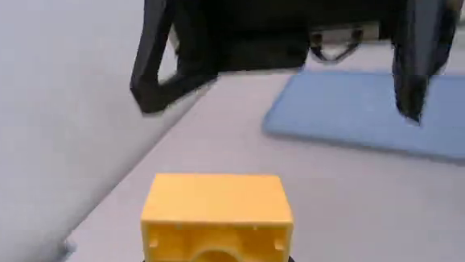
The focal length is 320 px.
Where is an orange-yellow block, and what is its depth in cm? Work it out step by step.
Pixel: (217, 229)
Endpoints: (146, 259), (287, 259)
Span in pixels = 287 - 146 = 141 px
Actual span ≈ 3.1 cm
Distance = focal length · actual span / span in pixels = 320 · 3.1 / 141 = 7.0 cm
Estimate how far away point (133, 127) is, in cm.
60.1
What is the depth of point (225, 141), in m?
0.607
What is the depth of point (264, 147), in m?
0.570
